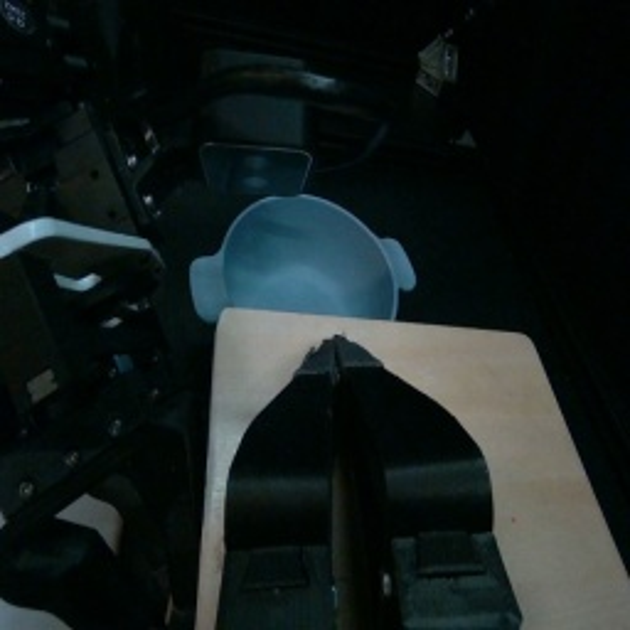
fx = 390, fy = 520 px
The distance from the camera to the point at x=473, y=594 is 7 cm.
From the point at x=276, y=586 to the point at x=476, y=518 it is 4 cm.
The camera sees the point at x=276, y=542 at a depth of 7 cm.
